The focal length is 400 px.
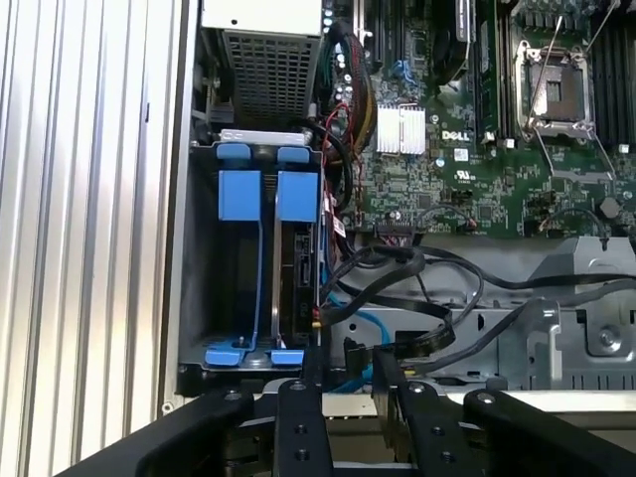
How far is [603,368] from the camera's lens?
0.27 metres

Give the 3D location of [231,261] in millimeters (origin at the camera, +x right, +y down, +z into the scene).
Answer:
(-74, 15, 336)

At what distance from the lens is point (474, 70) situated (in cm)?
36.6

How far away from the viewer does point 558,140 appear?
37.5cm

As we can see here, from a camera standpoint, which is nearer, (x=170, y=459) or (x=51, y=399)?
(x=170, y=459)

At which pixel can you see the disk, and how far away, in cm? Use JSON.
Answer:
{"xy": [297, 273], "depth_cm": 20.6}

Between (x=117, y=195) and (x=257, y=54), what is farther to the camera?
(x=117, y=195)

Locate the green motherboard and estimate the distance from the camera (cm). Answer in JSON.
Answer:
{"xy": [447, 149], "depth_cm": 36.1}

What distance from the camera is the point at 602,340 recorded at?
0.899 ft

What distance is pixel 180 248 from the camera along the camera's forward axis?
0.18 m

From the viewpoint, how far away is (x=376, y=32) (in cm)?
36.2

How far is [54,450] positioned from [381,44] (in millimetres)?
444

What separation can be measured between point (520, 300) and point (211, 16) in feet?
1.06

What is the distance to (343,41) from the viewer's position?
28.7 centimetres

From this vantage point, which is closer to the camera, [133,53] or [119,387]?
[119,387]

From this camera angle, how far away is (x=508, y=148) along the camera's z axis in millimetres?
362

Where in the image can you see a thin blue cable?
(381, 326)

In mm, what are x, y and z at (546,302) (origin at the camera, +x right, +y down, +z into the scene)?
(127, 33, 217)

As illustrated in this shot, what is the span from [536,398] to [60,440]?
1.138 feet

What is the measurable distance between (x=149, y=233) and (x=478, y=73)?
33.2cm
